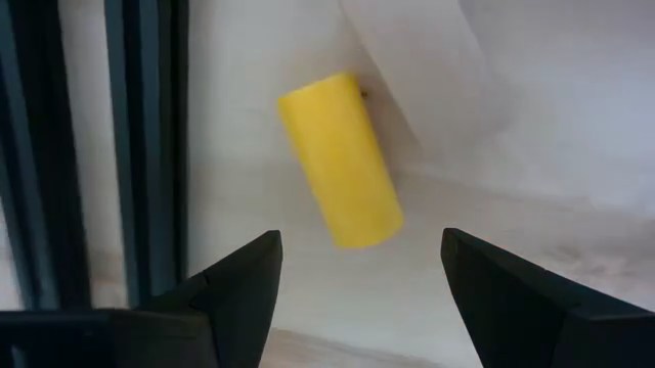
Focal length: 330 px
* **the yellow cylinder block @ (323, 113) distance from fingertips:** 46 millimeters.
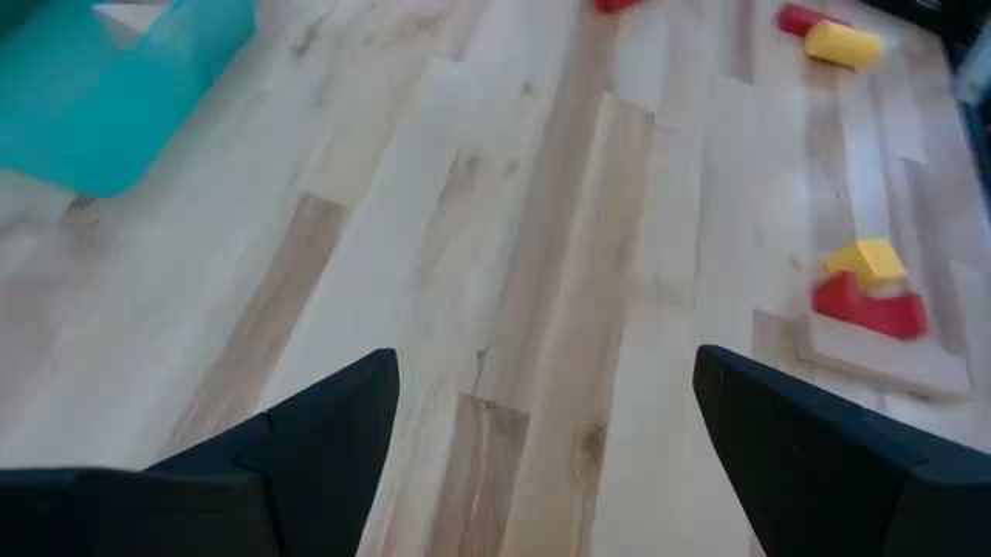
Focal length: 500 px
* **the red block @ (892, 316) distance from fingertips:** 339 millimeters.
